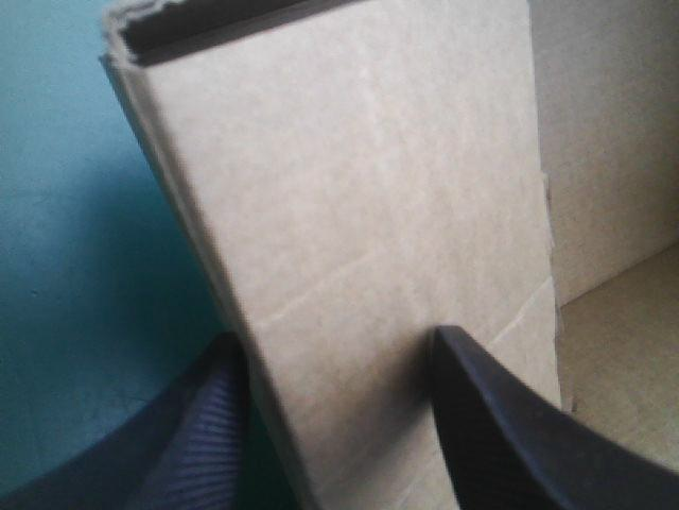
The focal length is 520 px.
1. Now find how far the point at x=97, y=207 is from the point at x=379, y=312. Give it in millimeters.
About 209 mm, straight-line.
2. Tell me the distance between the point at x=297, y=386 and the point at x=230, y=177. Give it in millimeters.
Somewhere around 43 mm.
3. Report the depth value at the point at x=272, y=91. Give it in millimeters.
Approximately 86 mm.
